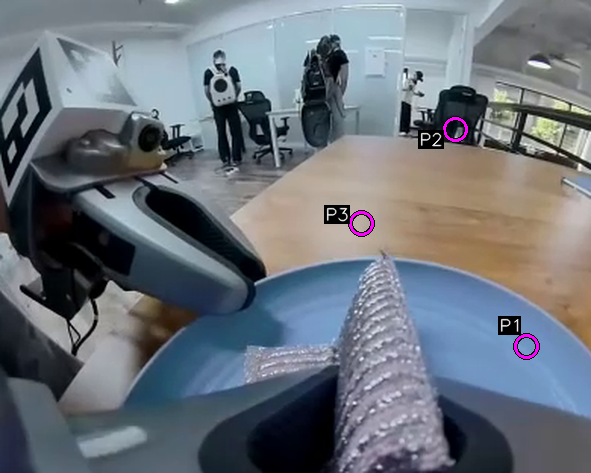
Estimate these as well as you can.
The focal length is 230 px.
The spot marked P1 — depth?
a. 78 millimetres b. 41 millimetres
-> a.
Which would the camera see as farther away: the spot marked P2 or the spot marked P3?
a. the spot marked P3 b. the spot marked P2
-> b.
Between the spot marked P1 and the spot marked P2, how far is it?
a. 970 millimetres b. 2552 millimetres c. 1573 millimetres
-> b.
